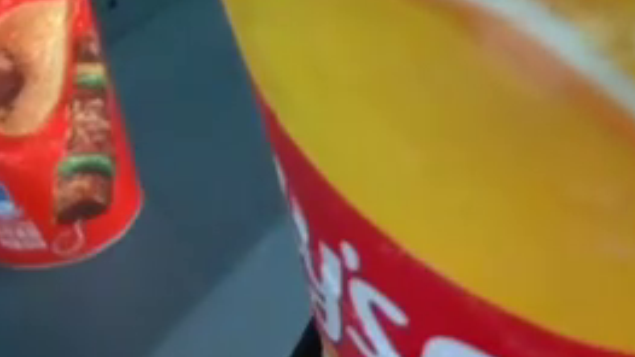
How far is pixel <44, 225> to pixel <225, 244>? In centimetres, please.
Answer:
Around 6.5 centimetres
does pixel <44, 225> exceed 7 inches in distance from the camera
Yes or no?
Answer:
Yes
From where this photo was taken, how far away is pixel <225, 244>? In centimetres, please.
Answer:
Around 33.2 centimetres
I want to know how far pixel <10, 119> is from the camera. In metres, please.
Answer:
Around 0.281 metres
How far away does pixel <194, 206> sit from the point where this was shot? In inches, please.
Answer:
Around 13.8 inches
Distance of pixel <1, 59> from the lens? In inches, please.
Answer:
Around 10.6 inches
